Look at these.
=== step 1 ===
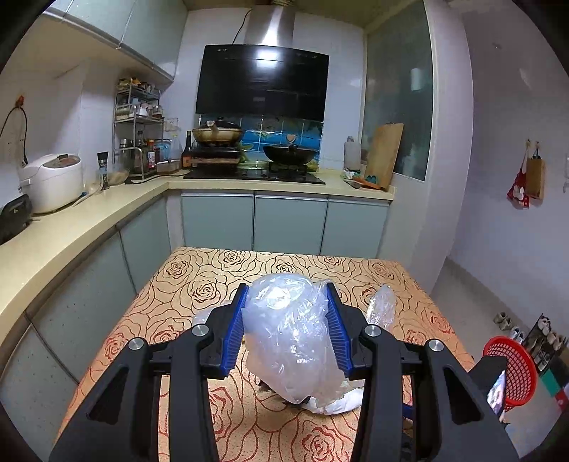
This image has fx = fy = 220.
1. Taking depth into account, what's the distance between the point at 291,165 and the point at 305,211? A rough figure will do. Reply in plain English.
Measured in 3D, the distance from the point at 291,165 to the point at 305,211 is 34 centimetres.
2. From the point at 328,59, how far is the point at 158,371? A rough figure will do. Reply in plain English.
Taking depth into account, the point at 328,59 and the point at 158,371 are 169 centimetres apart.
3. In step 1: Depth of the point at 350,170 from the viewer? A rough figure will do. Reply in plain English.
In camera coordinates, the point at 350,170 has a depth of 151 centimetres.
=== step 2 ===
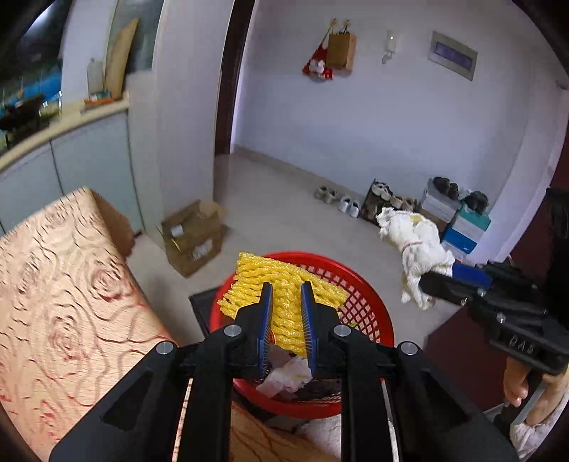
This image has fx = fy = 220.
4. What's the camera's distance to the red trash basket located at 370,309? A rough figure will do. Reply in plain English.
The camera sees the red trash basket located at 370,309 at a depth of 26 centimetres.
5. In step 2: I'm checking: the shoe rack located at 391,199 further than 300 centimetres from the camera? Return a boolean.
false
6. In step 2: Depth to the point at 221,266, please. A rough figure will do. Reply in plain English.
In camera coordinates, the point at 221,266 has a depth of 108 centimetres.
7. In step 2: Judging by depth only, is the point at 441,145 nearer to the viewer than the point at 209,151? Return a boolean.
false
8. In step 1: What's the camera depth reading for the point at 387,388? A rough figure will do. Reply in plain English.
The depth of the point at 387,388 is 5 centimetres.
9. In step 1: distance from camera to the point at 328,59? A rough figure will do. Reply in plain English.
The distance from the camera to the point at 328,59 is 113 centimetres.
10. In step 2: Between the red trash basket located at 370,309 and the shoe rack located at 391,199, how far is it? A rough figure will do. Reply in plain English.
The estimated distance from the red trash basket located at 370,309 to the shoe rack located at 391,199 is 144 centimetres.
